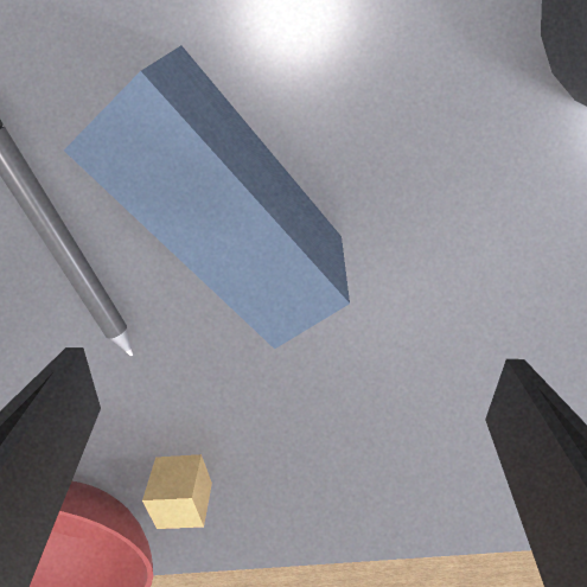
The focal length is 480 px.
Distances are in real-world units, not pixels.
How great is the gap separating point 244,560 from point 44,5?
0.316 meters

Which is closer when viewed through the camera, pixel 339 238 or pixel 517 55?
pixel 517 55

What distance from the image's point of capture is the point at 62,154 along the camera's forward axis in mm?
164

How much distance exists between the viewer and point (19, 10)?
0.140m

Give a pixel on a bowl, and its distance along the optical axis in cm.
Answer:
(93, 555), 29.8 cm

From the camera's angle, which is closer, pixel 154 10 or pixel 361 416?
pixel 154 10

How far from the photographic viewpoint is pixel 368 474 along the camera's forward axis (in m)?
0.261

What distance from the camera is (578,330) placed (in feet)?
0.663

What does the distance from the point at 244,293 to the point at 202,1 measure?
8.5cm

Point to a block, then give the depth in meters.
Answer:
(216, 198), 0.126 meters

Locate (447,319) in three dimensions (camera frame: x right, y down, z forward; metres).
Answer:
(0.064, 0.011, 0.201)

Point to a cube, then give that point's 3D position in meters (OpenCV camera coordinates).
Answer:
(178, 492), at (-0.057, 0.098, 0.238)

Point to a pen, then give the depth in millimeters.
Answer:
[42,215], 168 millimeters

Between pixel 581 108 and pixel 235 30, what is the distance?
0.362ft

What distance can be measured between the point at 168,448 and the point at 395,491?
0.126 m

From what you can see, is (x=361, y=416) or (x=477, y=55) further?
(x=361, y=416)

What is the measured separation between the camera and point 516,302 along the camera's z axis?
19.5 cm

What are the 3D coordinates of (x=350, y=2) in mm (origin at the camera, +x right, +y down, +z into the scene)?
(16, -83, 137)

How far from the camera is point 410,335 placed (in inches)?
8.10

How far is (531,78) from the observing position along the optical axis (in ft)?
0.485

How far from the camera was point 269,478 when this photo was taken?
0.265 meters
